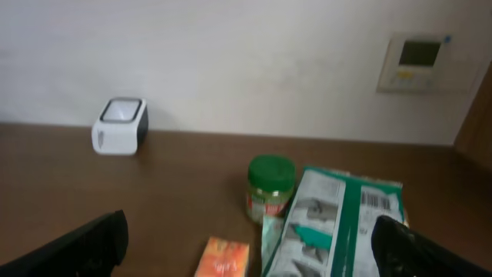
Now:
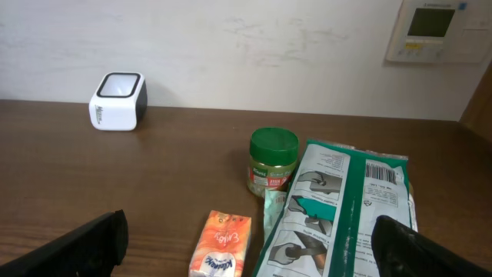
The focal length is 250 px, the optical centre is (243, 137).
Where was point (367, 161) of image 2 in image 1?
[363, 187]
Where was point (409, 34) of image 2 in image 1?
[400, 63]
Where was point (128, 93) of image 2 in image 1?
[130, 118]
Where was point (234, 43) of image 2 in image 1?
[233, 71]
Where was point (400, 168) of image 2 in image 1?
[394, 194]
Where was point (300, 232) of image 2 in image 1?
[297, 261]
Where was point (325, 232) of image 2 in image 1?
[322, 262]
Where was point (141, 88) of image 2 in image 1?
[142, 113]
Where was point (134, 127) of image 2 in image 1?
[135, 151]
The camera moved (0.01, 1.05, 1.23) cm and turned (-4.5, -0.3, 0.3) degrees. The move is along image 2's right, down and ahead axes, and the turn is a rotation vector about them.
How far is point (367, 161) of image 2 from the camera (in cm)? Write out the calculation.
Same point in image 1: (363, 187)
Lens distortion: small
Without the rotation = (363, 187) rotated by (4.5, 0.3, -0.3) degrees = (363, 166)
Disparity in y = 166 − 161 = 5 px, too small to triangulate
Depth ≈ 33.7 cm
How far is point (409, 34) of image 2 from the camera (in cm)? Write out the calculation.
Same point in image 1: (400, 63)
Lens distortion: small
Without the rotation = (400, 63) rotated by (4.5, 0.3, -0.3) degrees = (406, 40)
Disparity in y = 40 − 34 = 6 px, too small to triangulate
Depth ≈ 52.7 cm
